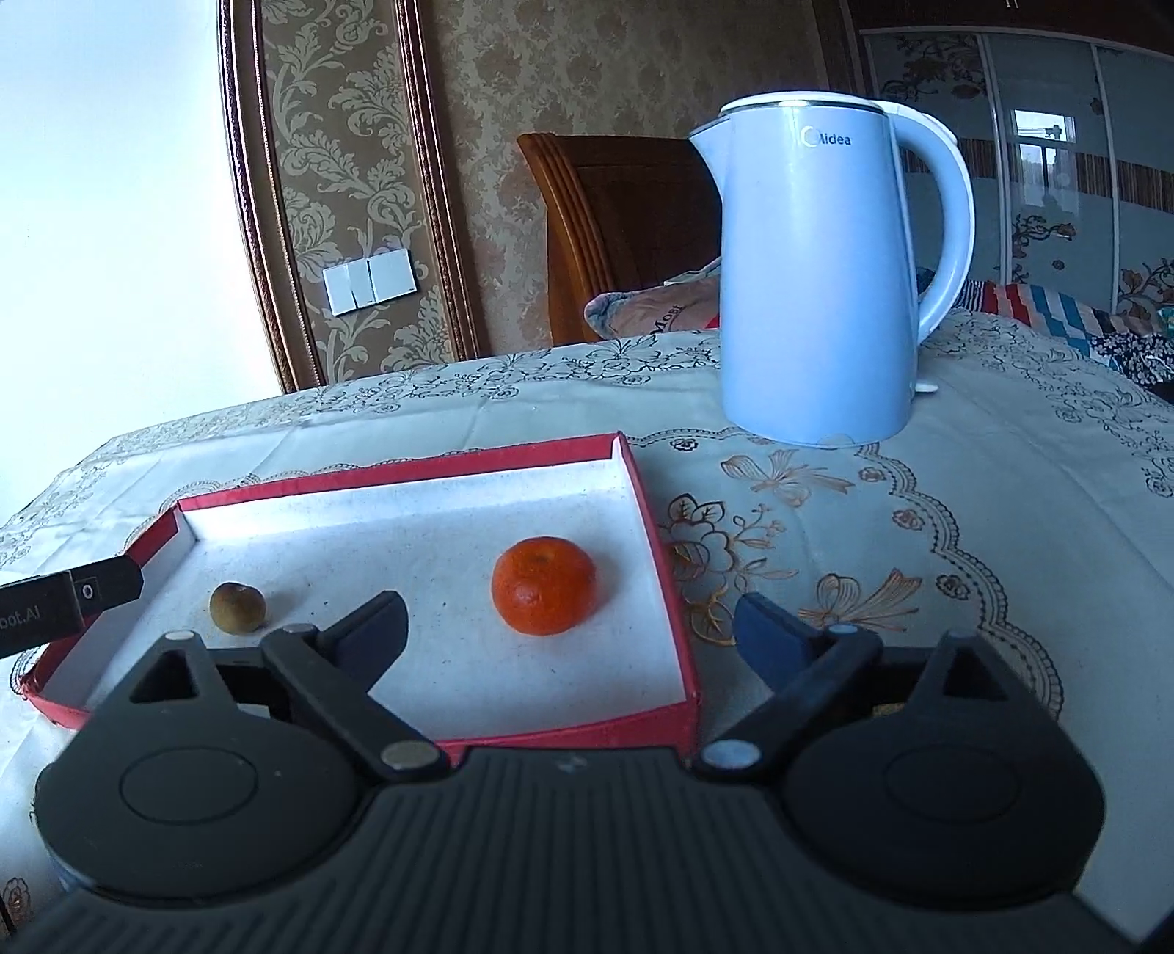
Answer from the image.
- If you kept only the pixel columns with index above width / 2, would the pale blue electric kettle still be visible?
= yes
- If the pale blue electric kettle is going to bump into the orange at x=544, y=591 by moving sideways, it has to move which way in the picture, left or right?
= left
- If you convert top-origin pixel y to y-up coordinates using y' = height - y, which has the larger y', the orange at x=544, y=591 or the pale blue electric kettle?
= the pale blue electric kettle
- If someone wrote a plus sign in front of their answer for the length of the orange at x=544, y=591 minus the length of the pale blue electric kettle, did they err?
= yes
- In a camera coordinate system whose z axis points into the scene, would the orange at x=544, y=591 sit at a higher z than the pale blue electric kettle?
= no
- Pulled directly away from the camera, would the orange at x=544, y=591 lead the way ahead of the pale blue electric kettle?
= no
